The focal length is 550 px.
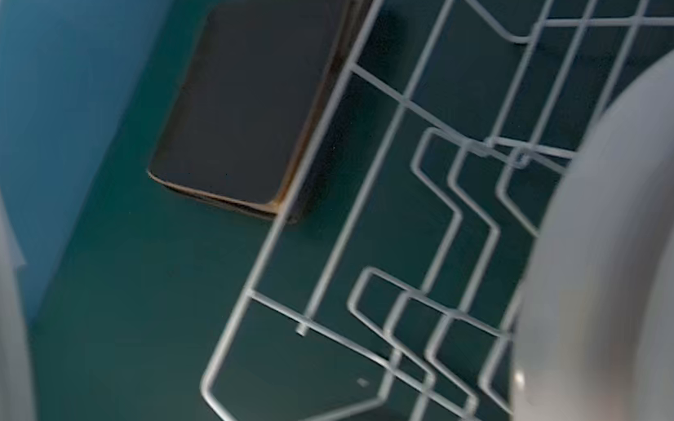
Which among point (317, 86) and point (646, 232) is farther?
point (317, 86)

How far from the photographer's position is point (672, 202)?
162mm

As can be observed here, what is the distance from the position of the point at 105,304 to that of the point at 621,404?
562 mm

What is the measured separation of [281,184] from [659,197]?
307mm

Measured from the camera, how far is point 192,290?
52.7 cm

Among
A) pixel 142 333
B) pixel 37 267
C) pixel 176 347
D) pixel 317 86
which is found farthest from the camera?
pixel 37 267

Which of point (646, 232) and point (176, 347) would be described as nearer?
point (646, 232)

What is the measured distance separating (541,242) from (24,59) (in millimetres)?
714

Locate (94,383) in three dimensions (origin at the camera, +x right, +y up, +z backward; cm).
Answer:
(-26.7, -17.9, -57.3)

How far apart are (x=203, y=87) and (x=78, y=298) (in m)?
0.31

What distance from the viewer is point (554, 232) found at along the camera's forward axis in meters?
0.17

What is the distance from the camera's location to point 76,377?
596 millimetres

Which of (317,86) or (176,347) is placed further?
(176,347)

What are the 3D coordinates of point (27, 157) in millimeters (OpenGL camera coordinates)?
(-431, 68, -686)

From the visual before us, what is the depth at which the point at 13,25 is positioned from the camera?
2.104 ft

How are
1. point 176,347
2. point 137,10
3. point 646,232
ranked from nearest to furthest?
point 646,232 → point 176,347 → point 137,10

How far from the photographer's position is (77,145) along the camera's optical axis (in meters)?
0.74

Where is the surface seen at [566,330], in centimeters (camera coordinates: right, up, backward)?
(5.6, -2.8, -16.6)

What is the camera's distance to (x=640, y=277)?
0.16m

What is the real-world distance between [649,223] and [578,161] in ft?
0.07

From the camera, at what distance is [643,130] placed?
17.2cm

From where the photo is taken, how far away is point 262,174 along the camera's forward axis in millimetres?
460

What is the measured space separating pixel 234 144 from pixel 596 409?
1.248 ft
